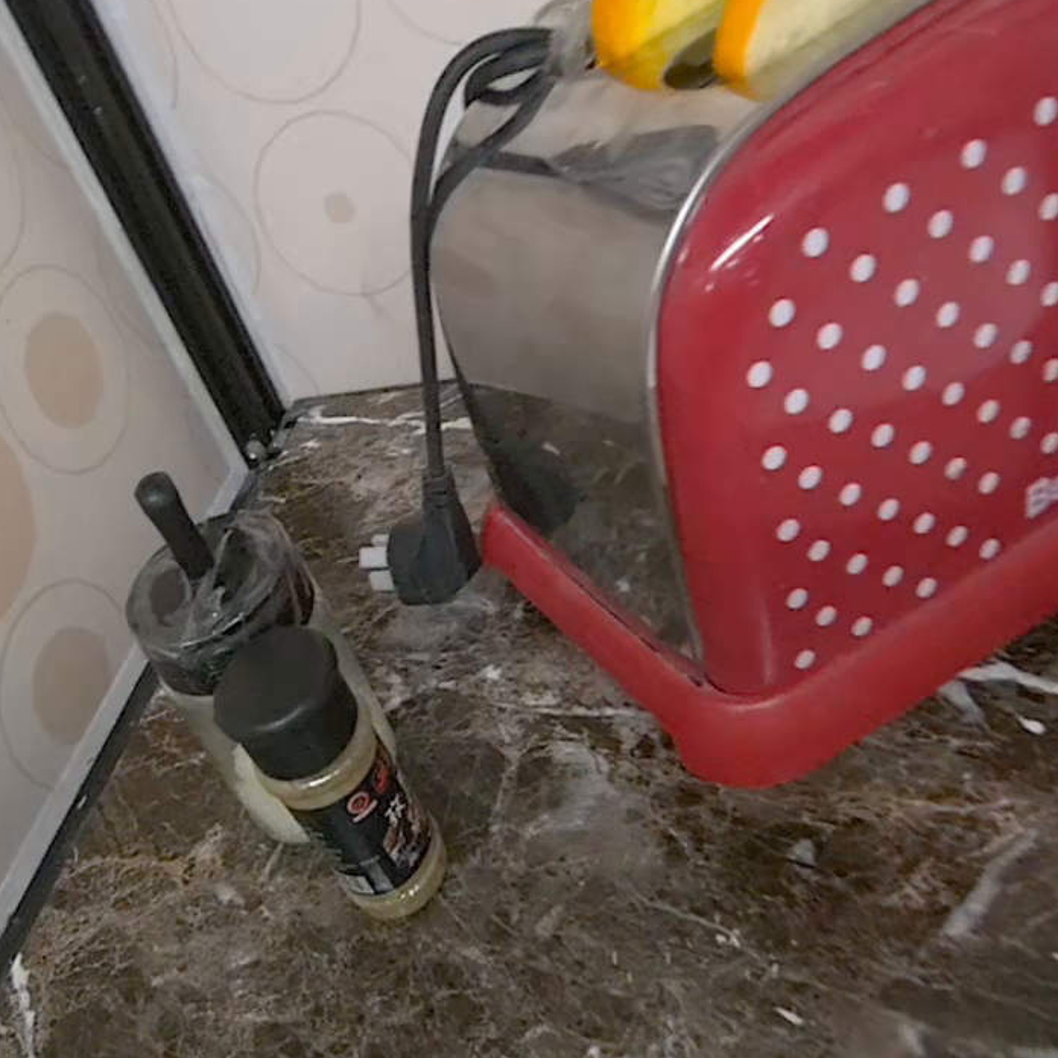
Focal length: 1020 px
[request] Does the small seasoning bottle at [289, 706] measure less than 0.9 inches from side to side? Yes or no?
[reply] No.
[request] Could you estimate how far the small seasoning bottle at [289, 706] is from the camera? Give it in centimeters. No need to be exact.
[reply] 30
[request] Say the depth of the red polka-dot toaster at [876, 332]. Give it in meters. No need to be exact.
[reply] 0.26
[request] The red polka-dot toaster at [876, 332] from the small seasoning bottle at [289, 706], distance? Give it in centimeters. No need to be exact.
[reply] 19
